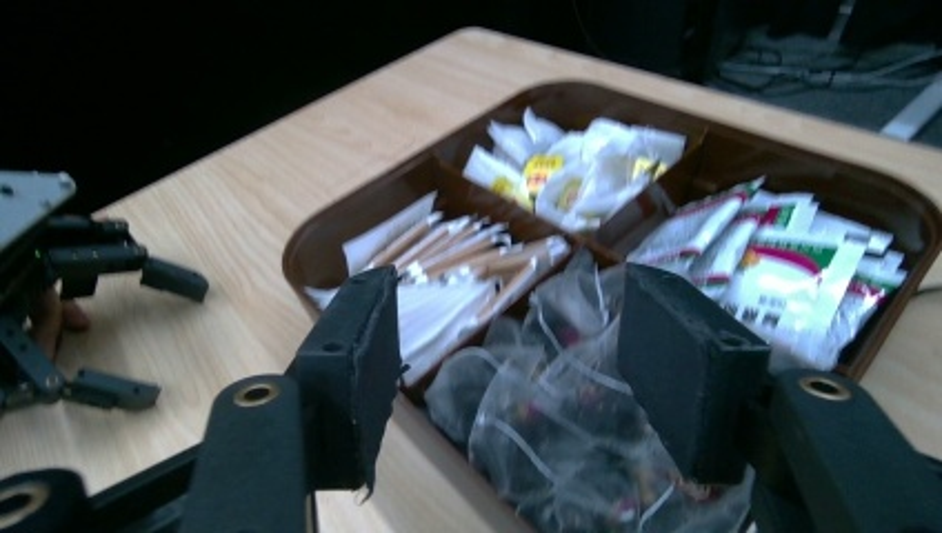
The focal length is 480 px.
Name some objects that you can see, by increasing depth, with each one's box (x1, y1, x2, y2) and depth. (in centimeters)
- brown compartment tray: [282, 82, 942, 531]; 30.5 cm
- white and yellow packet: [522, 153, 564, 200]; 31.5 cm
- white and yellow packet: [462, 147, 533, 211]; 31.9 cm
- white and yellow packet: [582, 118, 687, 167]; 33.0 cm
- white and yellow packet: [487, 107, 564, 169]; 34.1 cm

